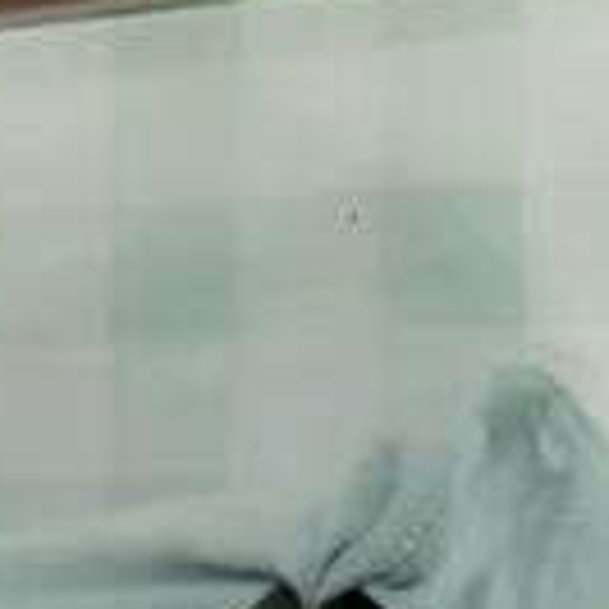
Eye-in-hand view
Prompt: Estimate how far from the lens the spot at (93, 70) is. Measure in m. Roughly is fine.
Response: 0.33

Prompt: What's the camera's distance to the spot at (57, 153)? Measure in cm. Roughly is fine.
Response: 33

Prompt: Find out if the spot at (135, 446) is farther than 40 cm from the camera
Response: no

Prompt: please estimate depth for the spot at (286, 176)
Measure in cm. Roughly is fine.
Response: 32

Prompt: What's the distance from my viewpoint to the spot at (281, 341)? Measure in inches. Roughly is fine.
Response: 12

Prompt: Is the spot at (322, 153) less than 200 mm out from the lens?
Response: no

